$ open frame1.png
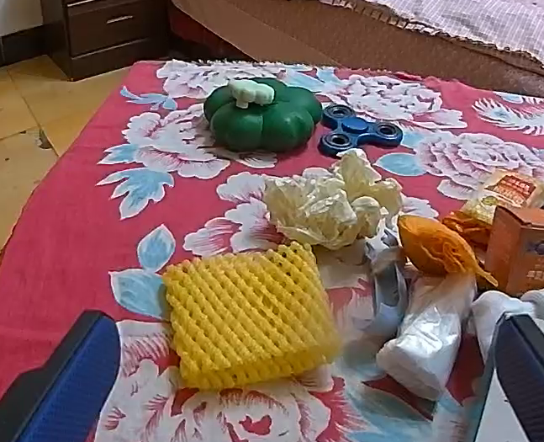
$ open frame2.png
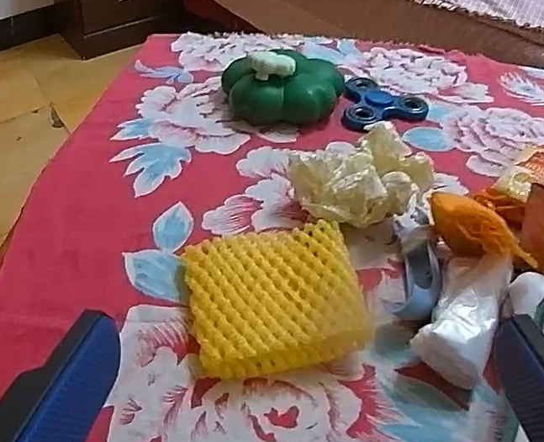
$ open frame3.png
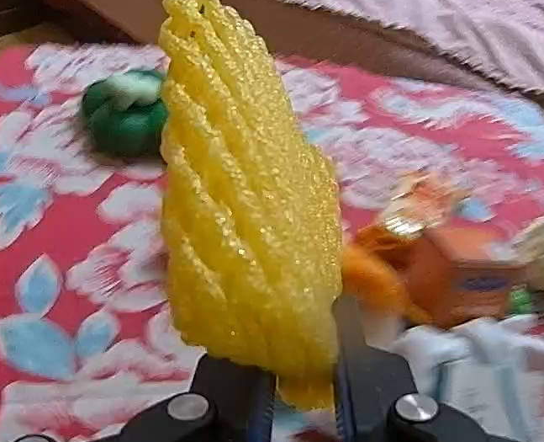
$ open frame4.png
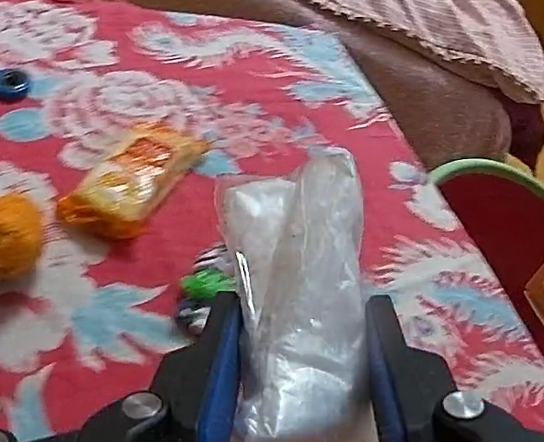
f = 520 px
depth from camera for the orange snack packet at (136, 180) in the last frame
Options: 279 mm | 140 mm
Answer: 279 mm
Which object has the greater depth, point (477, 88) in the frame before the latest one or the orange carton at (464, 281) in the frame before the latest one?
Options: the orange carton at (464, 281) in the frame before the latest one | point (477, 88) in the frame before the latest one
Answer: point (477, 88) in the frame before the latest one
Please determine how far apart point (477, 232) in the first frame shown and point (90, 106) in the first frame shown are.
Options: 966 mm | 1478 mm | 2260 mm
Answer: 1478 mm
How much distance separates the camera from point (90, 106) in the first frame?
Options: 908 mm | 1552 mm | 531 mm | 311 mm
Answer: 1552 mm
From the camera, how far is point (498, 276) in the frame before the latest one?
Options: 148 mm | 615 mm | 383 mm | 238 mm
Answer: 238 mm
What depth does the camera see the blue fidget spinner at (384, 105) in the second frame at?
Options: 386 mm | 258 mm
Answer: 386 mm
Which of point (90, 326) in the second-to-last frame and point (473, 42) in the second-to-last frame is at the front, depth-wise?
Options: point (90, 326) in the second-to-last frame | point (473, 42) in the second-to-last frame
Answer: point (90, 326) in the second-to-last frame
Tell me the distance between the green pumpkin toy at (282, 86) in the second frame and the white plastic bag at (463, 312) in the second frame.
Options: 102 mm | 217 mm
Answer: 217 mm
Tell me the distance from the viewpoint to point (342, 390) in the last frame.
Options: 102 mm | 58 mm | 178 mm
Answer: 102 mm
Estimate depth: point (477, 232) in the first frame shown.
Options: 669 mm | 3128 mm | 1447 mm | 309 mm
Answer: 309 mm
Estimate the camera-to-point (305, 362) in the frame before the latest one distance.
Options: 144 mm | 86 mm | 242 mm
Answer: 86 mm
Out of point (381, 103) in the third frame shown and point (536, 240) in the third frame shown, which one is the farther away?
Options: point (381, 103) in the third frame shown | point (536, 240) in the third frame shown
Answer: point (381, 103) in the third frame shown
